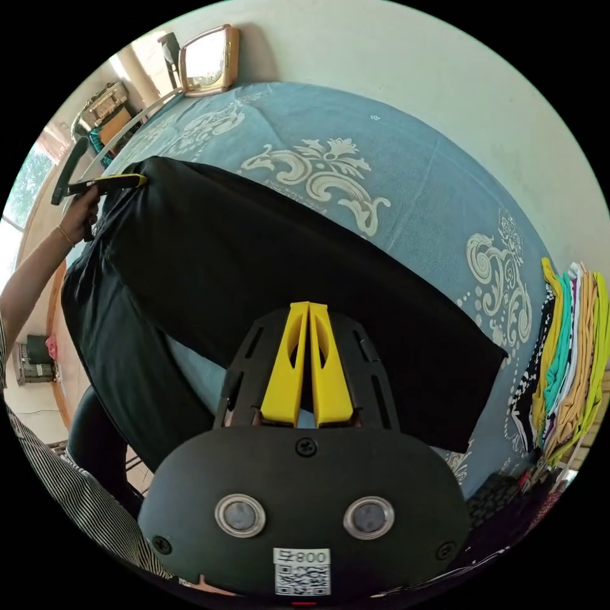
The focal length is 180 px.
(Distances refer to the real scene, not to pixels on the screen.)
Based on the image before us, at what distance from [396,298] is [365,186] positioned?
200mm

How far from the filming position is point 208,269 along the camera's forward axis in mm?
237

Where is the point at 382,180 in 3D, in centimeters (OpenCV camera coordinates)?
(13.7, -23.5, 25.4)

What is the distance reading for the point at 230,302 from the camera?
231 mm

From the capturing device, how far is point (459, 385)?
0.208m

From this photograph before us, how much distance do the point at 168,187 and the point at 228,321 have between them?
342 mm

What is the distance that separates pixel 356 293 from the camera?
0.751 ft

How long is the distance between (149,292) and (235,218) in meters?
0.192

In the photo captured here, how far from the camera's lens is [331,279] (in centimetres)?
23.2

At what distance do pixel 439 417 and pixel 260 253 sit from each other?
37.2 centimetres

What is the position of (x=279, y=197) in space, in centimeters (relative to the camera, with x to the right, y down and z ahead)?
(-4.6, -18.3, 25.6)

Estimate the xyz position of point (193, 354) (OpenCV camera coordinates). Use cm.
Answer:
(-17.4, 6.7, 23.5)

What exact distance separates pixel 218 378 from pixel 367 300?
238 mm

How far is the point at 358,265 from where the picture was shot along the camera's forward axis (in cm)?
23.1

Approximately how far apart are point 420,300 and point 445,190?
0.258m

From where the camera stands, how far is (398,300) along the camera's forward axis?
0.227 metres

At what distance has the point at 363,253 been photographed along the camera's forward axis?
0.775ft

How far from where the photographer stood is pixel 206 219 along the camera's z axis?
0.246 metres
